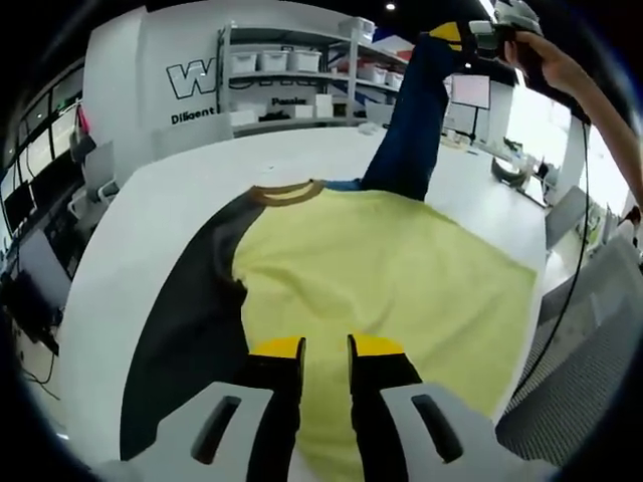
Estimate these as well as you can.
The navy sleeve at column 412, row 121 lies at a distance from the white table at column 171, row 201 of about 19.4 inches.
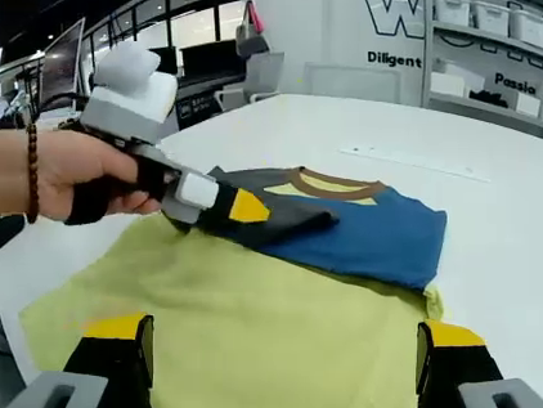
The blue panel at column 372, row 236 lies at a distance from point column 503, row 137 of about 29.6 inches.
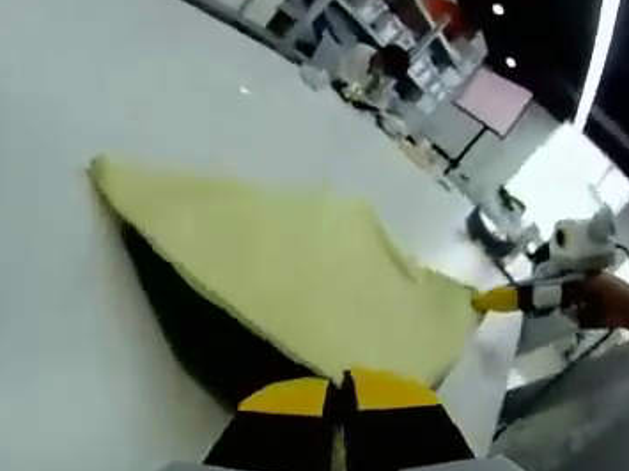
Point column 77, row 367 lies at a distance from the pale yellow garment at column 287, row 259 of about 6.8 inches.
